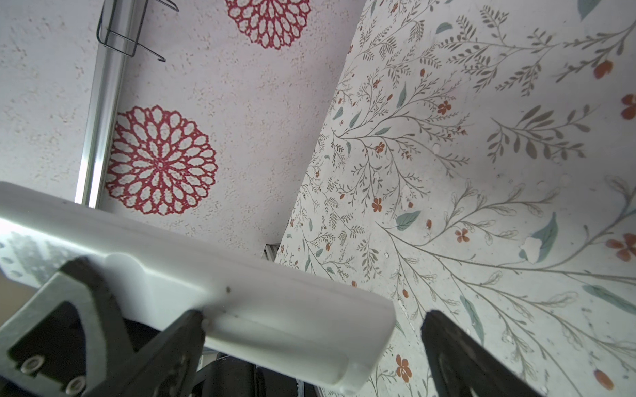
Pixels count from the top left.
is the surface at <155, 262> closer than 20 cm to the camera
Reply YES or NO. YES
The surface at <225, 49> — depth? approx. 43.0 cm
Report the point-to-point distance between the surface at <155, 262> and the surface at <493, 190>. approx. 23.3 cm
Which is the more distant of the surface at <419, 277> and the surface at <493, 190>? the surface at <419, 277>
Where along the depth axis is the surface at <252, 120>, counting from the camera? approx. 49.4 cm
